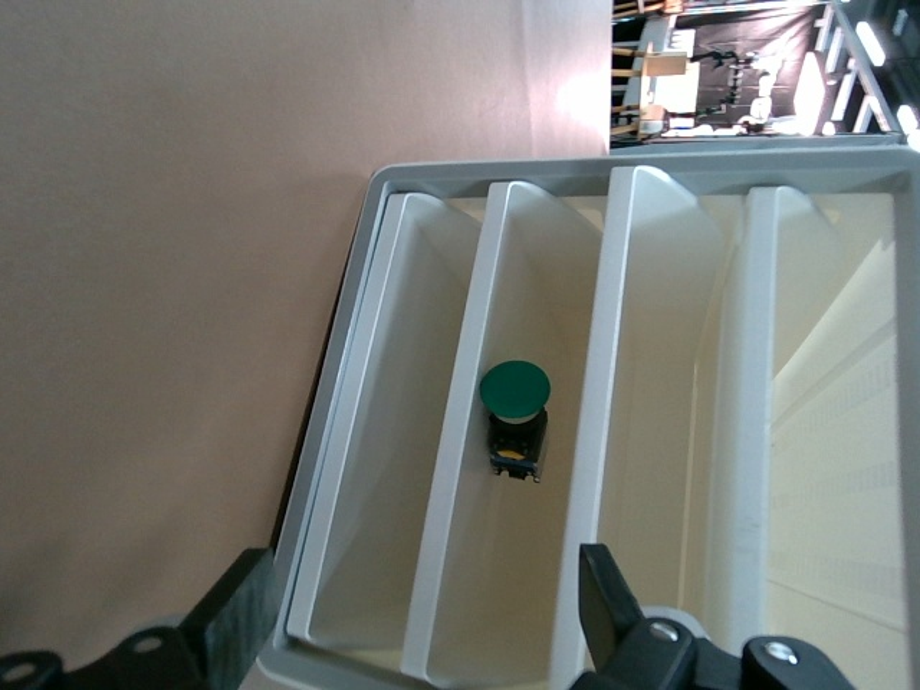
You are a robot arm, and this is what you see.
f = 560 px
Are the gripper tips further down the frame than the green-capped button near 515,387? Yes
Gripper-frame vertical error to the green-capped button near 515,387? Up by 3.0cm
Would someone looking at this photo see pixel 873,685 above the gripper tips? No
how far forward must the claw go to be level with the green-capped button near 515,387 14.1cm
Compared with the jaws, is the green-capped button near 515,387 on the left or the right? Right
